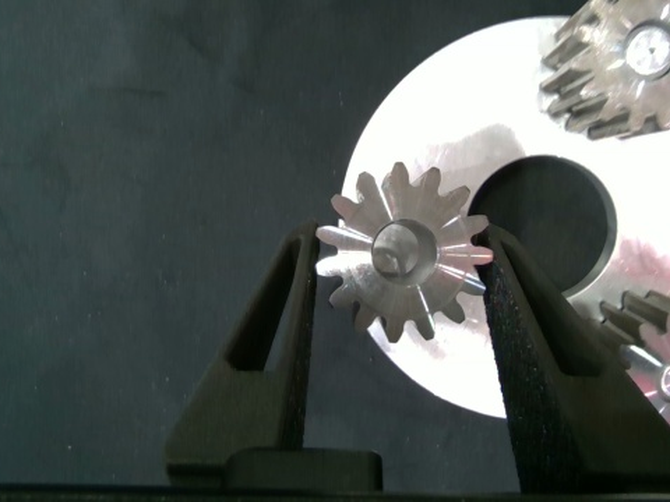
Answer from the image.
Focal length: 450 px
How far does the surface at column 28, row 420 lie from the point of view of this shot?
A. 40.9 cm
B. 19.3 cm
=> B
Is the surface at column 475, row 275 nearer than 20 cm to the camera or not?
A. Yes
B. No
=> A
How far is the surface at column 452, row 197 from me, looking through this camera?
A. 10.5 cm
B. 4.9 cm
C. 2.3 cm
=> A
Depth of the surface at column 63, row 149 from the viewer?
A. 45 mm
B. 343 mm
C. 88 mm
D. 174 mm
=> D
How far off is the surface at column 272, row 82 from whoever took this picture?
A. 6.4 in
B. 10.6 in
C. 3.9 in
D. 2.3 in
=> A
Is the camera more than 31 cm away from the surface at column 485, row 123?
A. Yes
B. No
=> B
